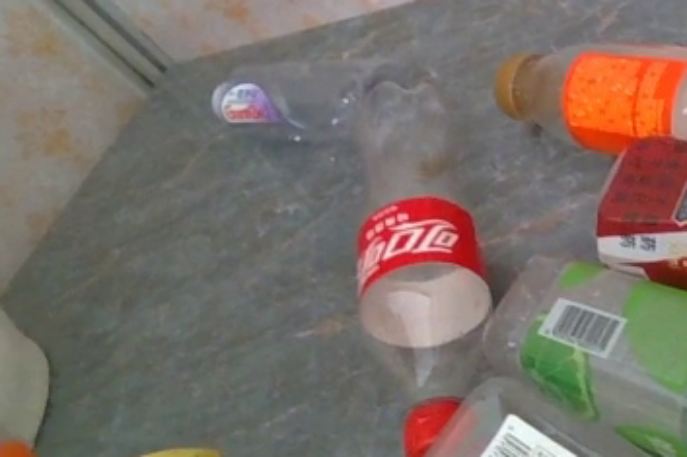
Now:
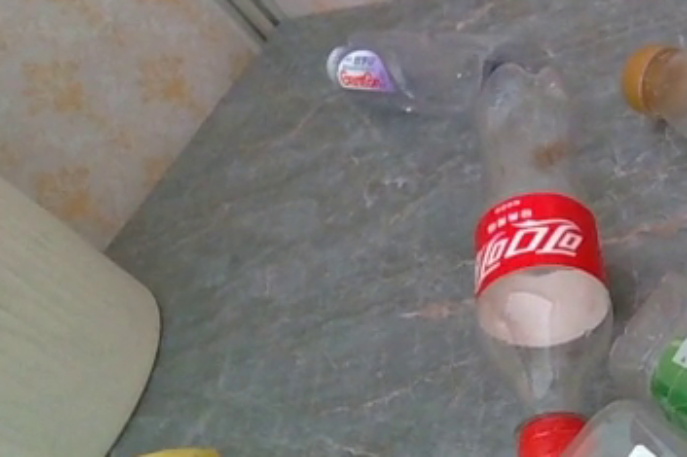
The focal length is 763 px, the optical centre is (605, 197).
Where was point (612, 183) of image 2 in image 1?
[493, 188]
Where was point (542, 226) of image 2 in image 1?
[417, 227]
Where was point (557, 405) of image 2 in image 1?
[437, 392]
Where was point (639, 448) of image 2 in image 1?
[510, 417]
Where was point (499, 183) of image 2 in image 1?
[379, 195]
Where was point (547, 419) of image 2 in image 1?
[427, 405]
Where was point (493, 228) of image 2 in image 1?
[371, 234]
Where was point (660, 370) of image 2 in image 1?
[527, 343]
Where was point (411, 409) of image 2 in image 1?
[308, 423]
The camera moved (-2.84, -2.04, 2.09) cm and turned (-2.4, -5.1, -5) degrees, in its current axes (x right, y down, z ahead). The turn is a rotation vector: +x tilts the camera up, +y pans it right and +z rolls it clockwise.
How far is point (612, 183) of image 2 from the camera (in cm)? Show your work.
Match in image 1: (493, 188)
Lens distortion: small
Corrected for the turn = (493, 188) rotated by (2.4, 5.1, 5) degrees = (564, 150)
Disparity in x = 564 - 612 = -48 px
Pixels from centre = 564 - 605 = -41 px
Depth = (focal length * move right - pixels from centre * move ahead) / disparity = (763 * (-2.84) - (-41) * 2.09) / (-48) = (-2166.92 - (-85.69)) / (-48) = -2081.23 / (-48) = 43.4 cm
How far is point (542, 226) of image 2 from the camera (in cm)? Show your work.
Match in image 1: (417, 227)
Lens distortion: small
Corrected for the turn = (417, 227) rotated by (2.4, 5.1, 5) degrees = (487, 182)
Disparity in x = 487 - 542 = -55 px
Pixels from centre = 487 - 605 = -118 px
Depth = (focal length * move right - pixels from centre * move ahead) / disparity = (763 * (-2.84) - (-118) * 2.09) / (-55) = (-2166.92 - (-246.62)) / (-55) = -1920.3 / (-55) = 34.9 cm
